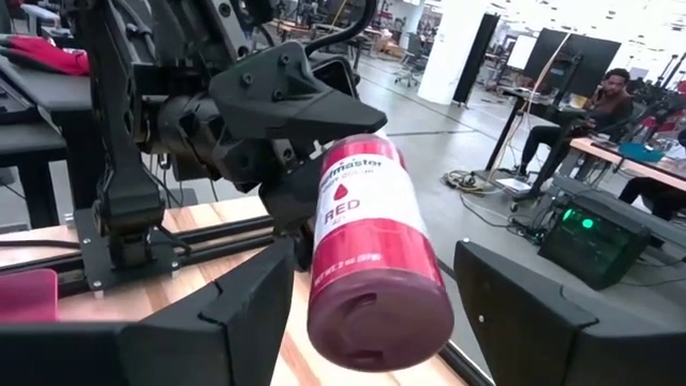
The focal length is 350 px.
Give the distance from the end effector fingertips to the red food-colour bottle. 0.032 metres
